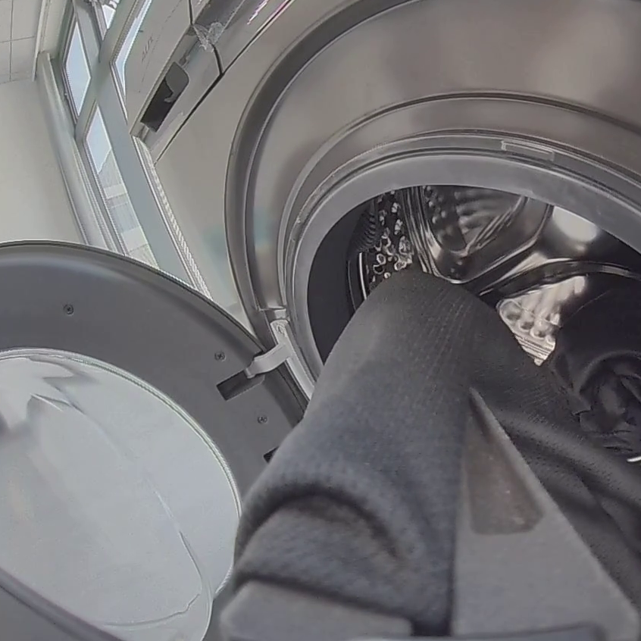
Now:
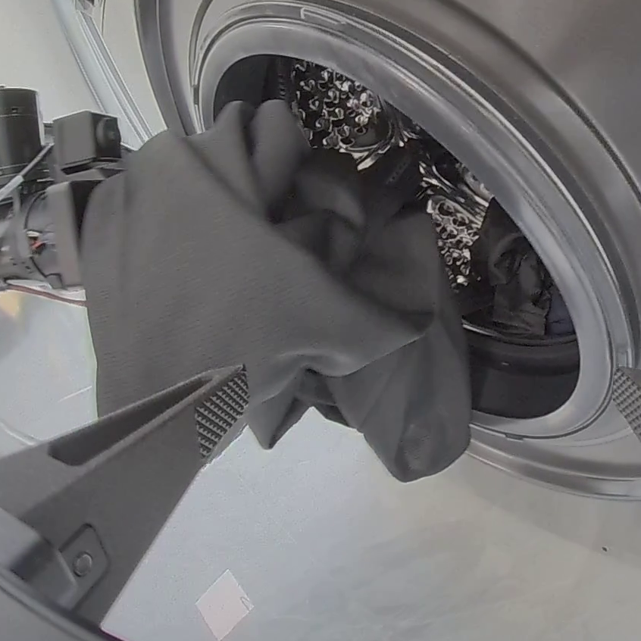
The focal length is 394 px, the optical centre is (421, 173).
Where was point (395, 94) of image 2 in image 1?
[594, 214]
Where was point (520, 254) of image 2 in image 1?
[605, 374]
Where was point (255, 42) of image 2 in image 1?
[418, 175]
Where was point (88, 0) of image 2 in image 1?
[151, 126]
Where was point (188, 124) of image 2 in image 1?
[260, 265]
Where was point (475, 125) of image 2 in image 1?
out of view
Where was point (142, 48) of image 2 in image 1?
[225, 183]
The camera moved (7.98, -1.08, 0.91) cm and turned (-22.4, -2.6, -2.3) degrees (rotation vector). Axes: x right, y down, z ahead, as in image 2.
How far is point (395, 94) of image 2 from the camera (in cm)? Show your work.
In image 1: (594, 214)
Lens distortion: too large to triangulate
Estimated depth: about 12.4 cm
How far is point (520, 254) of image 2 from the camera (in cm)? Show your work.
In image 1: (605, 374)
Lens distortion: too large to triangulate
Estimated depth: about 31.1 cm
